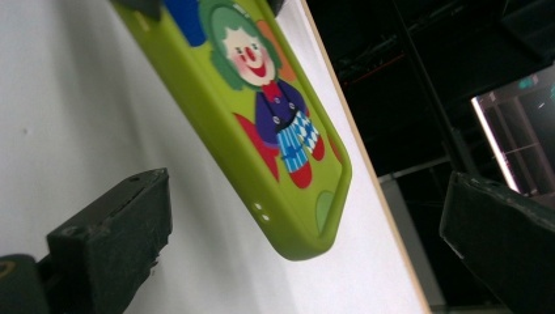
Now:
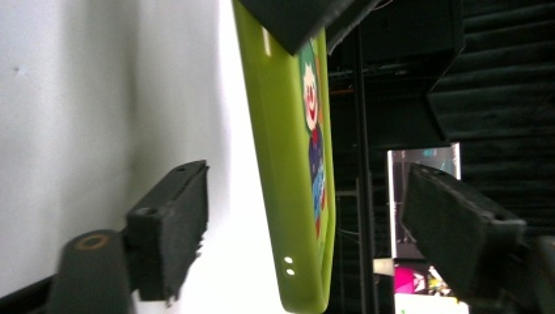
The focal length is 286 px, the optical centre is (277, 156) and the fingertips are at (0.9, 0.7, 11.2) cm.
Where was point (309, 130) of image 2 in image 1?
[253, 85]
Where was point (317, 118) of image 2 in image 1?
[276, 75]
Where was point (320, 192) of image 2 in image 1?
[304, 143]
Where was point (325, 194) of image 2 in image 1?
[324, 145]
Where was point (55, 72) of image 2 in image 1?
[57, 124]
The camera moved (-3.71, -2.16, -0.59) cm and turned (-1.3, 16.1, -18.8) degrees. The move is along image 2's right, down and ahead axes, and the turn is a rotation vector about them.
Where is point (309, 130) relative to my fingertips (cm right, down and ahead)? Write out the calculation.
In image 1: (253, 85)
Lens distortion: small
With the camera's turn undone = (253, 85) rotated by (1.3, -16.1, 18.8) degrees = (197, 56)
Shift in x = 197 - 309 = -112 px
Pixels from centre = 197 - 277 = -80 px
Depth = (focal length * move right - pixels from centre * move ahead) / shift = (286 * (-3.71) - (-80) * (-0.59)) / (-112) = (-1061.06 - 47.2) / (-112) = -1108.26 / (-112) = 9.9 cm
Right of the camera = (x - centre x) * depth / focal length = (309 - 277) * 9.9 / 286 = 1.1 cm
Down from the camera = (y - centre y) * depth / focal length = (130 - 156) * 9.9 / 286 = -0.9 cm
Offset = (right, down, depth) - fingertips = (1.1, -0.9, 9.9) - (0.9, 0.7, 11.2) = (0.2, -1.6, -1.3) cm
Would closing now pinch that exact spot? no
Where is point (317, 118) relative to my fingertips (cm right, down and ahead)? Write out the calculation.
In image 1: (276, 75)
Lens distortion: small
With the camera's turn undone = (276, 75) rotated by (1.3, -16.1, 18.8) degrees = (223, 56)
Shift in x = 223 - 317 = -94 px
Pixels from centre = 223 - 277 = -54 px
Depth = (focal length * move right - pixels from centre * move ahead) / shift = (286 * (-3.71) - (-54) * (-0.59)) / (-94) = (-1061.06 - 31.86) / (-94) = -1092.92 / (-94) = 11.6 cm
Right of the camera = (x - centre x) * depth / focal length = (317 - 277) * 11.6 / 286 = 1.6 cm
Down from the camera = (y - centre y) * depth / focal length = (118 - 156) * 11.6 / 286 = -1.5 cm
Offset = (right, down, depth) - fingertips = (1.6, -1.5, 11.6) - (0.9, 0.7, 11.2) = (0.7, -2.2, 0.4) cm
Would closing now pinch that exact spot? no
